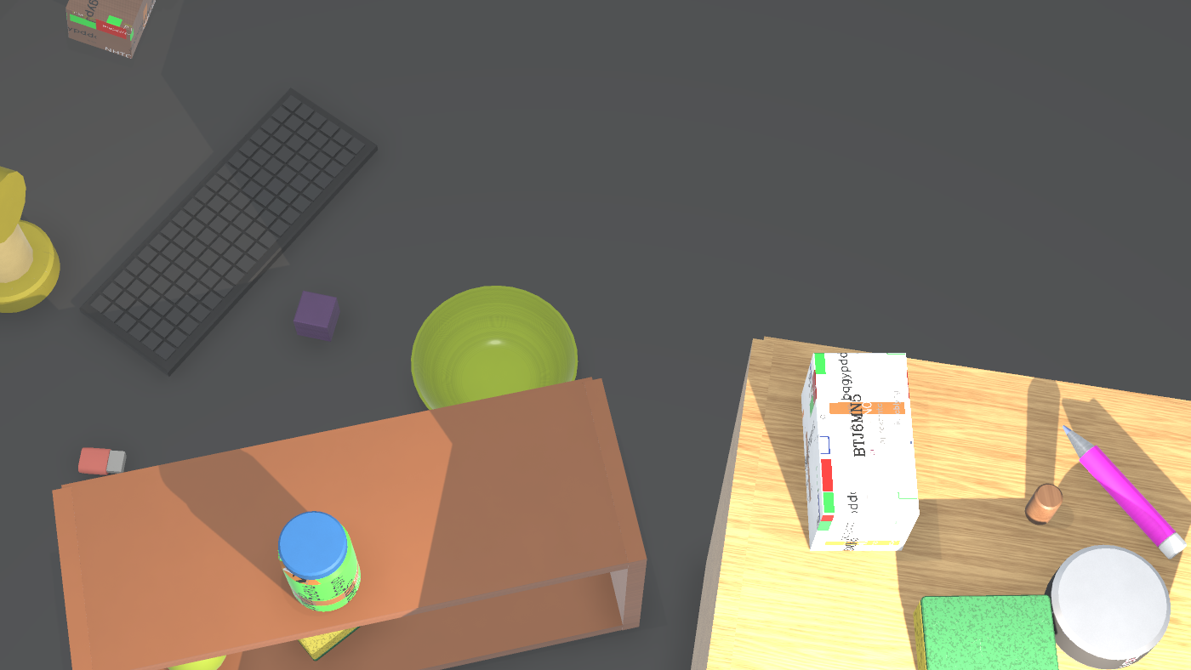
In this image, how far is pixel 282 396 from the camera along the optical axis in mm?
2036

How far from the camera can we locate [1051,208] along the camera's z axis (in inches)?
84.50

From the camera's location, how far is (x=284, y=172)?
2135 mm

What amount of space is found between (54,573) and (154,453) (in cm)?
16.2

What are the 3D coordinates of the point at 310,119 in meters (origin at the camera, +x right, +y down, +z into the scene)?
(-0.328, -0.249, 2.165)

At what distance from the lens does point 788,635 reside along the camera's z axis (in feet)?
4.455

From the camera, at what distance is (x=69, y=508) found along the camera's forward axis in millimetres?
1745

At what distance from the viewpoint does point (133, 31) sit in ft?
6.907

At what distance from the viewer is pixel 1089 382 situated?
2055 mm

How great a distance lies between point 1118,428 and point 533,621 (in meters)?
0.704

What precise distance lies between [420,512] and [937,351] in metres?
0.644

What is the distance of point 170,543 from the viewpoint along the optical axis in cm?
173.3

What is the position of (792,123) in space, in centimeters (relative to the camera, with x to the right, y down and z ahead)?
(23.0, -24.7, 219.0)

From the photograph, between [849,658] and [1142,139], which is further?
[1142,139]

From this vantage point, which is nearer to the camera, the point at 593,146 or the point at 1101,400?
the point at 1101,400

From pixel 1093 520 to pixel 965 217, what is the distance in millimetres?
792

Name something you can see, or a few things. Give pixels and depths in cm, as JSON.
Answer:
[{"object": "marker", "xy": [1126, 496], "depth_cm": 138.9}, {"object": "cube", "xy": [316, 315], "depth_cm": 203.5}]
